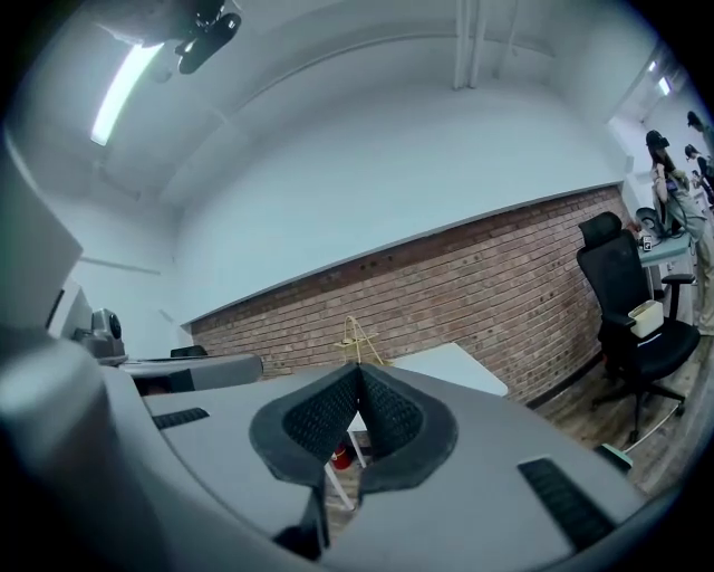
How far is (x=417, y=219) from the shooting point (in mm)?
947

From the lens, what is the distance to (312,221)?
1.110m

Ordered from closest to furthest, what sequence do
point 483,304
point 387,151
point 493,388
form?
1. point 493,388
2. point 483,304
3. point 387,151

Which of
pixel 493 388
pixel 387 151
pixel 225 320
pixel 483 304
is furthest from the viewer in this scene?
pixel 225 320

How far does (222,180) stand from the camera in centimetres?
141.5

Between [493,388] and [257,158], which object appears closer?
[493,388]

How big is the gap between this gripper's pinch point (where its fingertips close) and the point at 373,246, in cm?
93.4

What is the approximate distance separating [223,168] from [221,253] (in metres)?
1.107

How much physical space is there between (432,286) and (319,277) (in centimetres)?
77.3

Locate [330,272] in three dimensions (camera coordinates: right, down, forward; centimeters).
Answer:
(-19.8, -6.7, 118.8)

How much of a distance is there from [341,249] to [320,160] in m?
0.785

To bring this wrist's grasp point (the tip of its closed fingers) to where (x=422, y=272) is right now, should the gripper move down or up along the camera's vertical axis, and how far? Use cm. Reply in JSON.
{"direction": "up", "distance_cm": 11.3}

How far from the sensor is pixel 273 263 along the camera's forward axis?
1159mm

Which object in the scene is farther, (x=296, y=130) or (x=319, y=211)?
(x=296, y=130)

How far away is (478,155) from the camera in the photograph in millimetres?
875

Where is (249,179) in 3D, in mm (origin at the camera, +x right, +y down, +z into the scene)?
(-1043, -976, 1304)

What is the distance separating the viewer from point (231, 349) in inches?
53.89

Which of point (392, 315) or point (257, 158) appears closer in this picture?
point (392, 315)

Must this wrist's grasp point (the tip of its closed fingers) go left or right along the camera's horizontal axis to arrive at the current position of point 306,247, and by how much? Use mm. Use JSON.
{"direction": "left", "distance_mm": 348}

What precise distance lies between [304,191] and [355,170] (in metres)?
0.411

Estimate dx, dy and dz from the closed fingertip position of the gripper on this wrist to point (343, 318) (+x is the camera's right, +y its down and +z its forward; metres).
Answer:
(-0.098, 0.201, 1.020)

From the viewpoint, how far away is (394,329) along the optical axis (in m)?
1.037

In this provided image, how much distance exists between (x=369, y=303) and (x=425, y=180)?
0.883m

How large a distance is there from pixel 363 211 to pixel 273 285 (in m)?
0.805

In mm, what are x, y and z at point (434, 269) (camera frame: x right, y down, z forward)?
(482, -74, 1017)

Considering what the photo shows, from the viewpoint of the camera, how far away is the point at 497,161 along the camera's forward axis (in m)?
0.838

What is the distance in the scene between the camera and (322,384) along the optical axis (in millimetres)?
77
